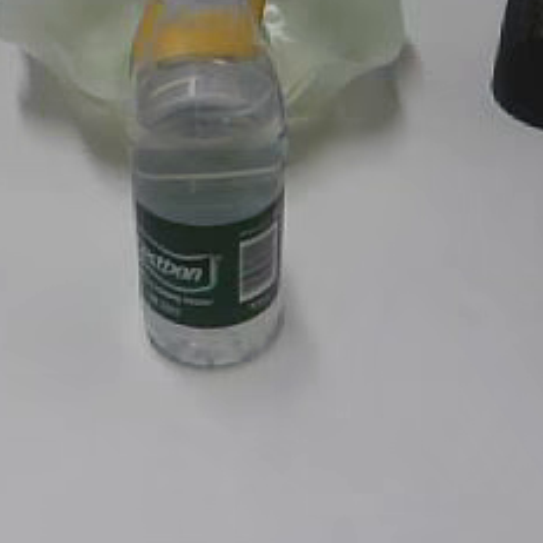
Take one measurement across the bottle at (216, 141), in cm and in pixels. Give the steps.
True span ≈ 5.4 cm
Opposite edges: (135, 141), (285, 141)
Apparent span = 285 - 135 = 150 px
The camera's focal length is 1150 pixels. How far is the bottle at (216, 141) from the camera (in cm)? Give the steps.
Distance from the camera = focal length * true span / apparent span = 1150 * 5.4 / 150 = 41.4 cm
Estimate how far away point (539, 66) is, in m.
0.565
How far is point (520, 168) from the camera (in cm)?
55.9
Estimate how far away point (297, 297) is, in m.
0.507
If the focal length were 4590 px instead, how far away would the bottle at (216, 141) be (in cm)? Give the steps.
Distance from the camera = focal length * true span / apparent span = 4590 * 5.4 / 150 = 165.2 cm
